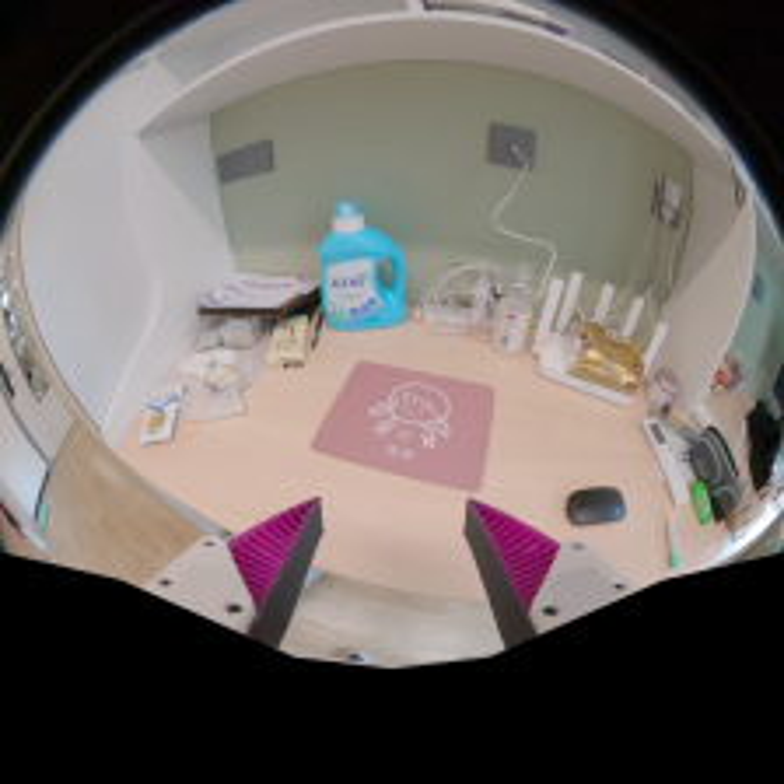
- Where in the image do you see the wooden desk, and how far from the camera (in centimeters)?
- x=264, y=474, 42.5 cm
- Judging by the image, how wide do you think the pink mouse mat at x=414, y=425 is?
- 26.3 cm.
